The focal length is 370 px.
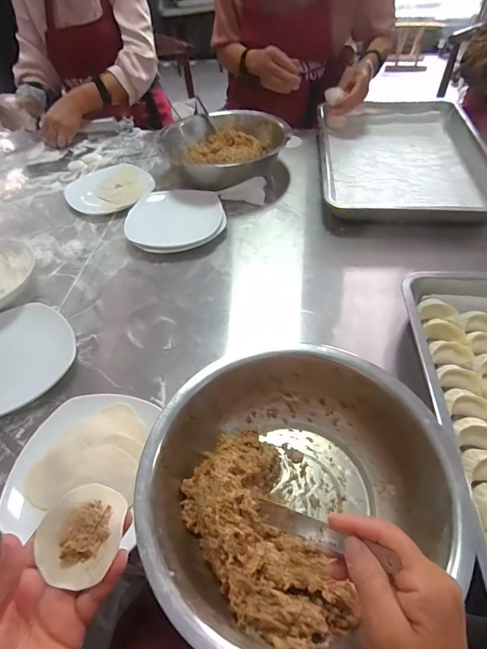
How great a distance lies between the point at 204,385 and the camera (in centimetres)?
40.5

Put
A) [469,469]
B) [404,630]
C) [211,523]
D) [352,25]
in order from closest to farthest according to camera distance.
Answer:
[404,630]
[211,523]
[469,469]
[352,25]

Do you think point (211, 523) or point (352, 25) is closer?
point (211, 523)

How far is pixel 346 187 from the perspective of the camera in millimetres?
778

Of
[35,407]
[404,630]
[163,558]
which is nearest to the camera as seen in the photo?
[404,630]

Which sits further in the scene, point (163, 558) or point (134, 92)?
point (134, 92)

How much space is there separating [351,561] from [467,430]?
25.1cm

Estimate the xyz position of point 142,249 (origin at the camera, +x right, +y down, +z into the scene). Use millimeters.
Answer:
(-183, -136, 675)

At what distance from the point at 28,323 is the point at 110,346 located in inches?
5.10

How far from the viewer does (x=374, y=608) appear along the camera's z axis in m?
0.219

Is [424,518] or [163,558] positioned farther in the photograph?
[424,518]

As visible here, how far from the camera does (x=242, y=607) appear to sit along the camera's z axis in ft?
0.998

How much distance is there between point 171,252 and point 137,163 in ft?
1.189

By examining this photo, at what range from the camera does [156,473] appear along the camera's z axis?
35.4cm

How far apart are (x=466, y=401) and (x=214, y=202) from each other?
0.541 m

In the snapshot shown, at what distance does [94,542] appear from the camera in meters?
0.286

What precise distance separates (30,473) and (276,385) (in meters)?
0.296

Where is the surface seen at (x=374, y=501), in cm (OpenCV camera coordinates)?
(13.7, 18.5, 39.0)

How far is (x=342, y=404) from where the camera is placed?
1.443 feet

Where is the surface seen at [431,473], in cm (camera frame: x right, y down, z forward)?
(17.5, 14.0, 34.8)

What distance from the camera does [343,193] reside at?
29.97 inches

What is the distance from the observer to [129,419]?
461mm

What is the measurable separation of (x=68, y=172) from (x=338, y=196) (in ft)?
2.084
